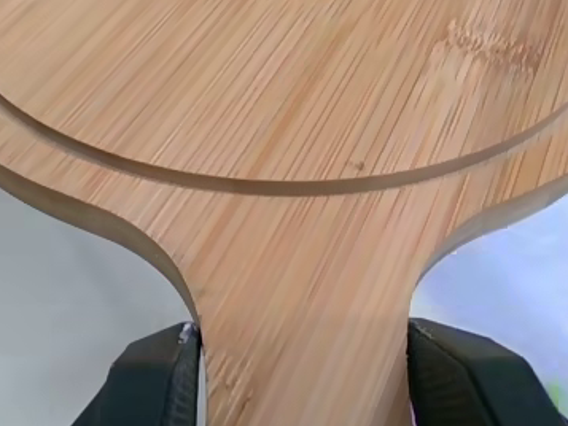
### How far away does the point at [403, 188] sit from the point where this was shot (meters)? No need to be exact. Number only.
0.12

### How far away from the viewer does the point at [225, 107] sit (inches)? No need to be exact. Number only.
5

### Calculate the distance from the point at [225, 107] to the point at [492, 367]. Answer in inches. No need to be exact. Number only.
3

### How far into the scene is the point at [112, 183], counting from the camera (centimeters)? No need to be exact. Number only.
11

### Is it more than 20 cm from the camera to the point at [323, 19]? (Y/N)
N.

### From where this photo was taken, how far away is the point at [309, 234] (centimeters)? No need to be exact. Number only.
11

